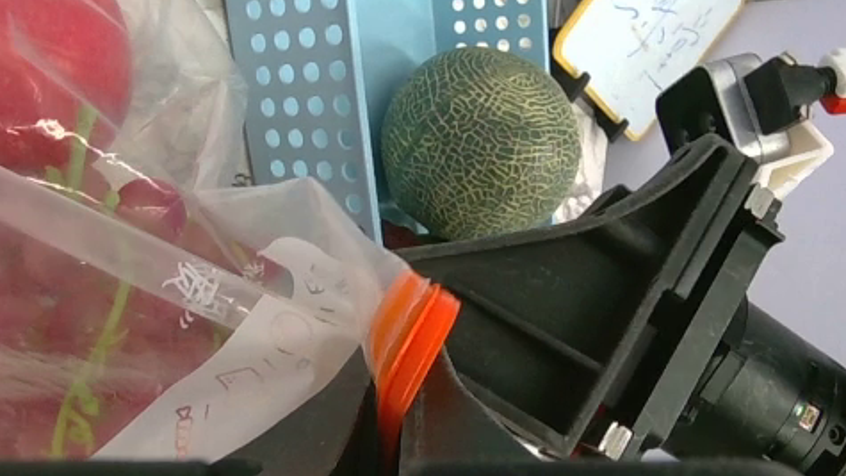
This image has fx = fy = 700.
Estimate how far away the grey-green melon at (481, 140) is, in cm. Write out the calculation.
True span ≈ 11.2 cm
Edges: (384, 160), (574, 122)
Span in the image = √((574 − 384)² + (160 − 122)²) = 194 px
Distance from the camera = focal length × true span / span in the image = 700 × 11.2 / 194 = 40.4 cm
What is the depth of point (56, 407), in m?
0.241
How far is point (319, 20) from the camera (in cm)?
29.9
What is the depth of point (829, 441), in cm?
20.6
